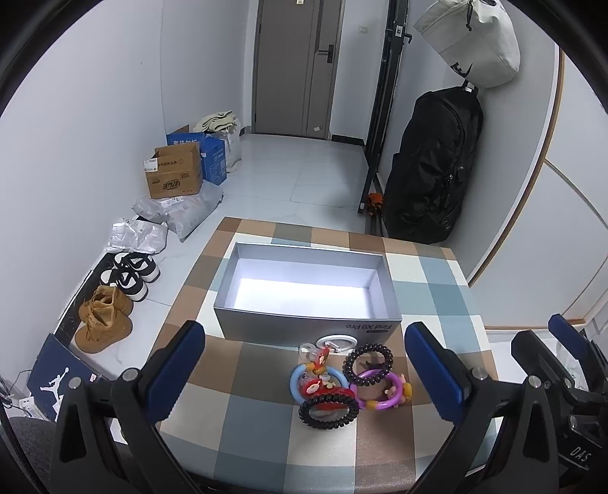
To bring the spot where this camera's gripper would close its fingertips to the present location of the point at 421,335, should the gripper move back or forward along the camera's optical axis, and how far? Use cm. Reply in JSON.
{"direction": "back", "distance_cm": 4.2}

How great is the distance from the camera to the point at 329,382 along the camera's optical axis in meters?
0.214

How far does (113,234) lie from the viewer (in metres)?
0.765

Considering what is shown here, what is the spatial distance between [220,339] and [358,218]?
1081 mm

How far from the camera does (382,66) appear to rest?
150.2cm

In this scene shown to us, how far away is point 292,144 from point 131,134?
1.560 meters

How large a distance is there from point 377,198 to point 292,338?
1.135 metres

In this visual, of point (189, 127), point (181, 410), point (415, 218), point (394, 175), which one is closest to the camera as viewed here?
point (181, 410)

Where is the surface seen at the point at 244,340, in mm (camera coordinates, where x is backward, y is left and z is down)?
(-241, 65, 89)

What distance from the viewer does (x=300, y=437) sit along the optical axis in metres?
0.172

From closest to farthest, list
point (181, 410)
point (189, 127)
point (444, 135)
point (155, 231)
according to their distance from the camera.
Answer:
point (181, 410), point (444, 135), point (155, 231), point (189, 127)

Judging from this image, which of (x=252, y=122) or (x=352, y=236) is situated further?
(x=252, y=122)

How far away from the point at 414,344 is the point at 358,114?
99.08 inches

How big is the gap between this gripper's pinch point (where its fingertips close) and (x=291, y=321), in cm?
8.0

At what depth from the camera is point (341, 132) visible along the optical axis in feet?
7.207

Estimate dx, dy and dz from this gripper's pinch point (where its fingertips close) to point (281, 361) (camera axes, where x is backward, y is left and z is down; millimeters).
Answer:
(-101, 23, 74)

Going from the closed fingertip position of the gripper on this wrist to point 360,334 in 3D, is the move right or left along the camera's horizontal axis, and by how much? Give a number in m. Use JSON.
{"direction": "right", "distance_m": 0.058}

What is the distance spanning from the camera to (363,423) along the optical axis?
0.604 ft

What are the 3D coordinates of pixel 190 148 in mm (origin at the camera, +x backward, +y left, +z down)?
(-941, 540, -532)

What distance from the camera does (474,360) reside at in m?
0.230

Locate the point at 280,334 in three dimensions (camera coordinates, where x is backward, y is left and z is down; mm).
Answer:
(-226, 23, 75)

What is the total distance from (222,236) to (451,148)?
1.603 ft

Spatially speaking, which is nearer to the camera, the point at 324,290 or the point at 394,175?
the point at 324,290

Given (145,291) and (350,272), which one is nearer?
(350,272)

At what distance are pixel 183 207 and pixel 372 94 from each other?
81.74 inches

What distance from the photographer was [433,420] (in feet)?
0.590

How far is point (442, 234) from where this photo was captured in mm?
519
